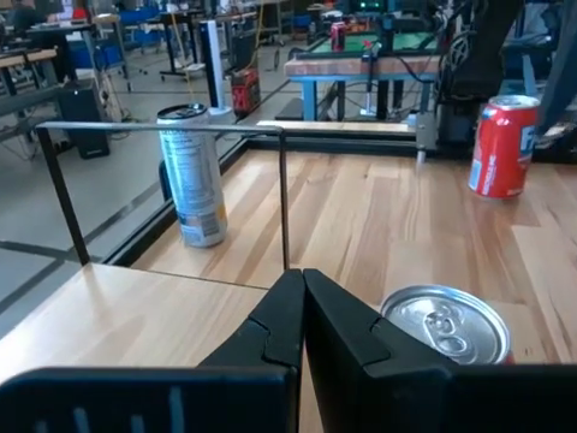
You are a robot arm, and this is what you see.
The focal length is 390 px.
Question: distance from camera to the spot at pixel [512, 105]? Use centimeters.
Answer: 46.7 centimeters, roughly.

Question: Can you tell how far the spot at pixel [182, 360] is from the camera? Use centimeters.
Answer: I'd say 26.0 centimeters.

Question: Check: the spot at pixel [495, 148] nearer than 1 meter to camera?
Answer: yes

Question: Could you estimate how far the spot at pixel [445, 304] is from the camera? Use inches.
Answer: Roughly 7.4 inches.

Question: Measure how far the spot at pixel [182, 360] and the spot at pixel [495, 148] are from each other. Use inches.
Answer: Roughly 17.2 inches.

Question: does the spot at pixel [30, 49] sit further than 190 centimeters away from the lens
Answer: yes

